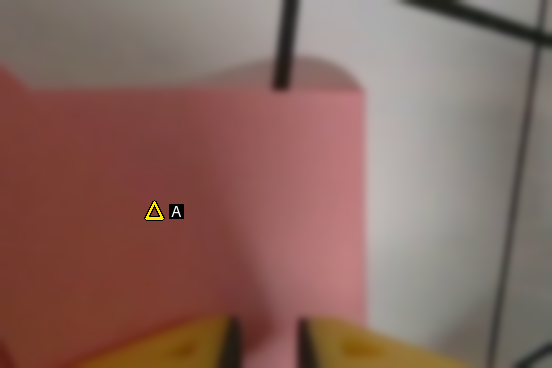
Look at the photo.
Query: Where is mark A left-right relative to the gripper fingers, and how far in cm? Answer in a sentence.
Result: It comes to 1.6 centimeters to the left.
